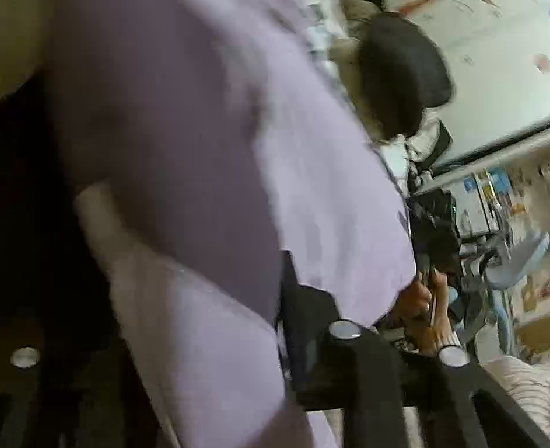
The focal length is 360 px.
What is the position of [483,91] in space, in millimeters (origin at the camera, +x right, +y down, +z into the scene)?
(1095, -628, 1528)

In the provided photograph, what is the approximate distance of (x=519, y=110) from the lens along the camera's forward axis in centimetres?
144.7

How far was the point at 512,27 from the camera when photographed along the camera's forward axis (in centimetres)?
138.1

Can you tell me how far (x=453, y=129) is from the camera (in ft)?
5.366

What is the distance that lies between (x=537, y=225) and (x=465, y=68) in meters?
1.081

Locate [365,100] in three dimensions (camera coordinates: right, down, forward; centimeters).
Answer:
(22.7, -29.5, 82.6)

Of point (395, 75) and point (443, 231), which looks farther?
point (395, 75)

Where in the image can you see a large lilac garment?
(181, 134)

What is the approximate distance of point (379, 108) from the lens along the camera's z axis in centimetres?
81.2

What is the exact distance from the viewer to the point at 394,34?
745 millimetres

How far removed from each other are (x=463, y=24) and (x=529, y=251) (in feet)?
4.013

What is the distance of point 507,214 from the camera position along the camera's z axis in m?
1.894

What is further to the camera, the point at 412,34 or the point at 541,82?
the point at 541,82

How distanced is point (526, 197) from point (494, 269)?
1007 millimetres

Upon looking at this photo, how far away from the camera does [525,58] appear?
4.533 feet

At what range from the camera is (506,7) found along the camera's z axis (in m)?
1.369

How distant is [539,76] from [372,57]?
1.351 m

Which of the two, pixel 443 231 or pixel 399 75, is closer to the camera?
pixel 443 231
